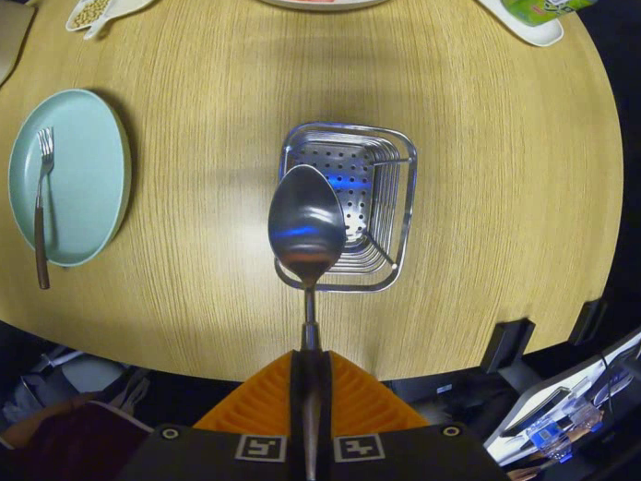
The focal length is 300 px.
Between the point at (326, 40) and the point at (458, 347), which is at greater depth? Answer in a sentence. The point at (458, 347) is further.
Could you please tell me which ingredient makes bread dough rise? Yeast
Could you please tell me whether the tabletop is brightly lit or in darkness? It's brightly lit.
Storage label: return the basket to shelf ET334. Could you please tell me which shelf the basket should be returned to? Shelf ET334
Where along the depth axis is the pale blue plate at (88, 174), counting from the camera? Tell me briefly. Estimated at 239 millimetres.
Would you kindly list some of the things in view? Plate, fork, spoon, wire basket, wooden table.
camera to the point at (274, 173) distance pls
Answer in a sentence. It's 254 millimetres away.
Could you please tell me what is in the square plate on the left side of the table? The plate is actually round; a fork is on it.
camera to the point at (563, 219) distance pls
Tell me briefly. About 273 millimetres from the camera.
